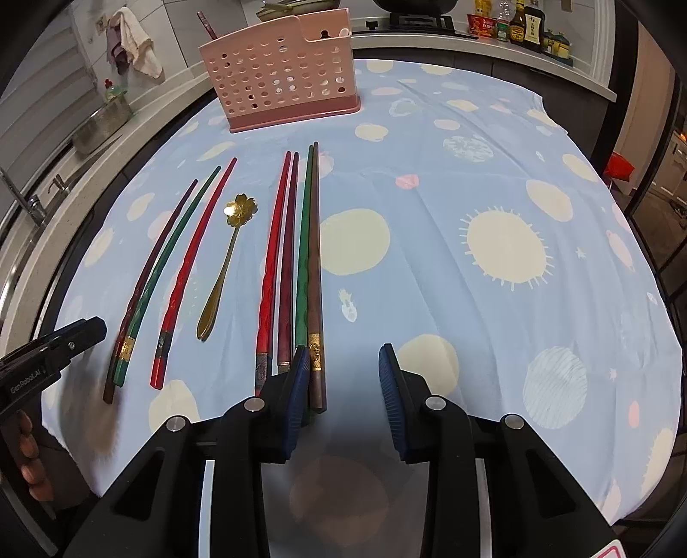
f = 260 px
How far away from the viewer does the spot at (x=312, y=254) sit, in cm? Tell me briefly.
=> 16.6cm.
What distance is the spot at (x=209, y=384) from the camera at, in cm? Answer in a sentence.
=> It's 13.1cm away.
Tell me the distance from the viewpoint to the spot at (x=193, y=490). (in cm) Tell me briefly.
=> 4.9cm from the camera.
